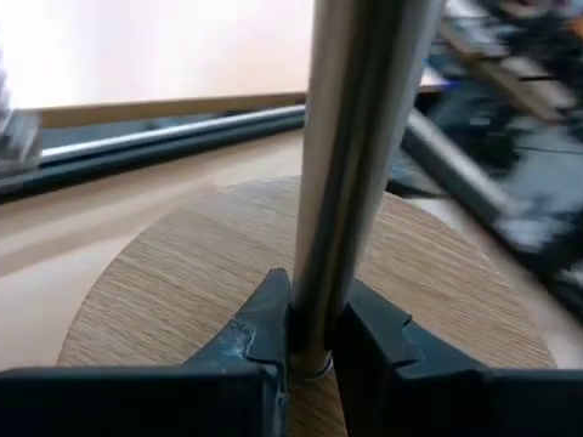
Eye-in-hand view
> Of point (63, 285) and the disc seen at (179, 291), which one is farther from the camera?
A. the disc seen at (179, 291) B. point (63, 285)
B
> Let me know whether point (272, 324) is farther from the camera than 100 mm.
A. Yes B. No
B
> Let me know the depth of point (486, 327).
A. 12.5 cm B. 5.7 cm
A
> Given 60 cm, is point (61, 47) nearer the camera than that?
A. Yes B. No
A
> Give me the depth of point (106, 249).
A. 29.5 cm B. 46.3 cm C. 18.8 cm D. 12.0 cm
A
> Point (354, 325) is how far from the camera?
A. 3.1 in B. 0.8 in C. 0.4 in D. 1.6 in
A
